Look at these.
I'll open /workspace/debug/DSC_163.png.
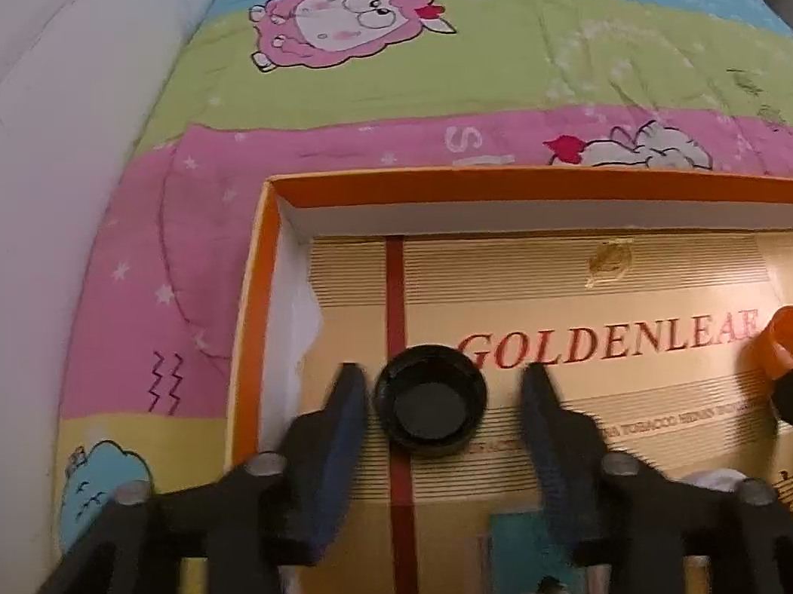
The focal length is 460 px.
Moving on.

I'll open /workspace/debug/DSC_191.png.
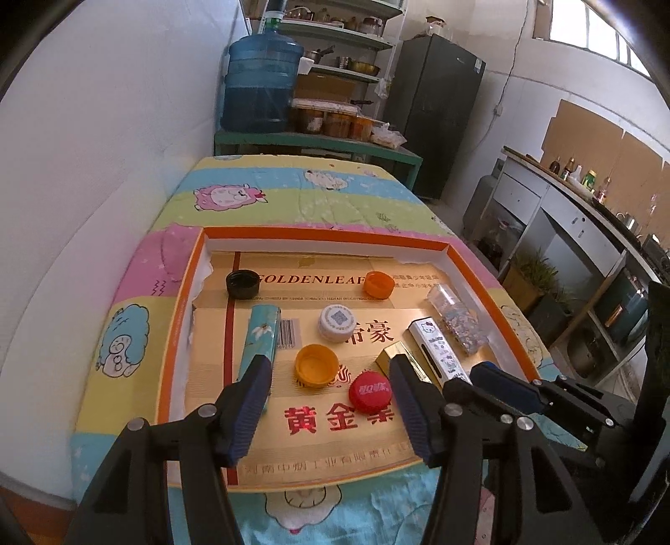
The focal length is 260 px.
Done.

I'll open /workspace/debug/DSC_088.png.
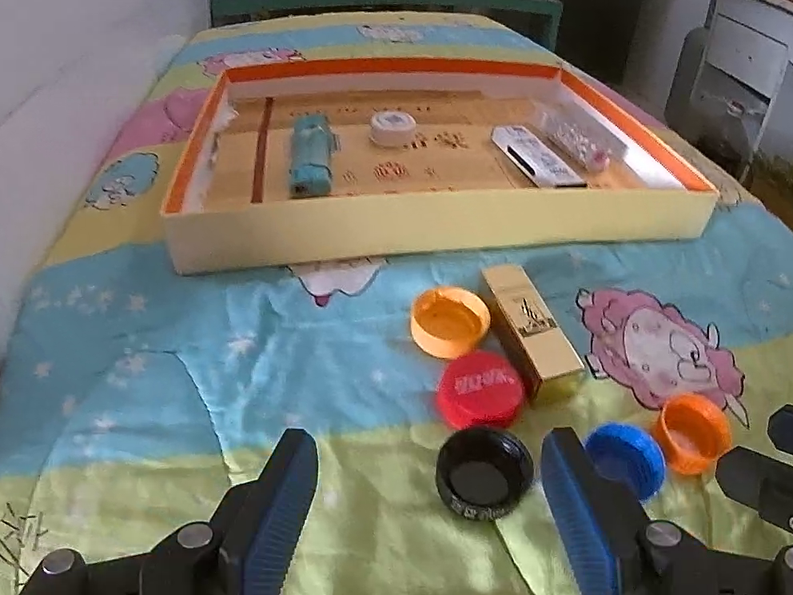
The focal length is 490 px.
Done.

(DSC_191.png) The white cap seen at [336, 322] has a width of three centimetres.
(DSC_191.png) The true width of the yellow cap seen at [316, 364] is three centimetres.
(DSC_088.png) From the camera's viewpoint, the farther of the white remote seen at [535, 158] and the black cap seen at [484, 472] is the white remote.
